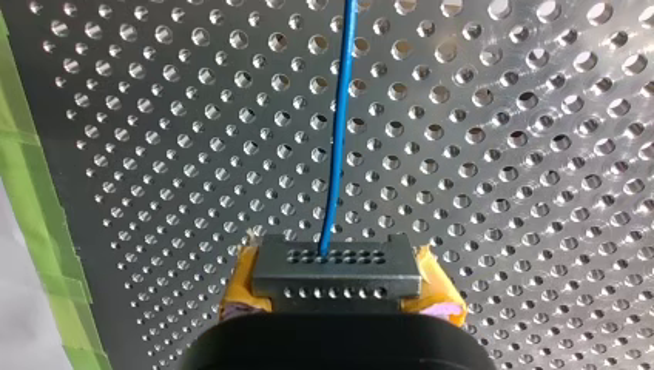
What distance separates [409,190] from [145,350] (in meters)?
0.281

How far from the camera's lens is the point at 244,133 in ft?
0.850

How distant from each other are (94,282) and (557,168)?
0.332 metres

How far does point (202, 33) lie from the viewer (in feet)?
0.762

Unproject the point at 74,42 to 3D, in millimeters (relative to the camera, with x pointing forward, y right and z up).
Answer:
(249, -136, 83)

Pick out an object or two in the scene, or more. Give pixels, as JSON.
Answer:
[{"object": "blue cable", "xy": [340, 116]}, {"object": "black connector", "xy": [335, 262]}]

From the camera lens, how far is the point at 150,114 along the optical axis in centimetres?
26.5

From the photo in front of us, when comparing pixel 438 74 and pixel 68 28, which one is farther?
pixel 68 28

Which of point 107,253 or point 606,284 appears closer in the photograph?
point 606,284

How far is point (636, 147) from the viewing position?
22.0 centimetres

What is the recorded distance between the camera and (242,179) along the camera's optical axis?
0.277 meters

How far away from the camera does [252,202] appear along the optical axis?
28.8 centimetres

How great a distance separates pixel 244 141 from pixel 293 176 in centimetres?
3.4

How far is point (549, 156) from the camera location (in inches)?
9.11

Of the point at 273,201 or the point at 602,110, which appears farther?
the point at 273,201

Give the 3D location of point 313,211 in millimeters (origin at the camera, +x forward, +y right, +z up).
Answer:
(281, -9, -9)

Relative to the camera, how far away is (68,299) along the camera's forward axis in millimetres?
380

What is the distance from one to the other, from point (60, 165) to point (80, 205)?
31 millimetres
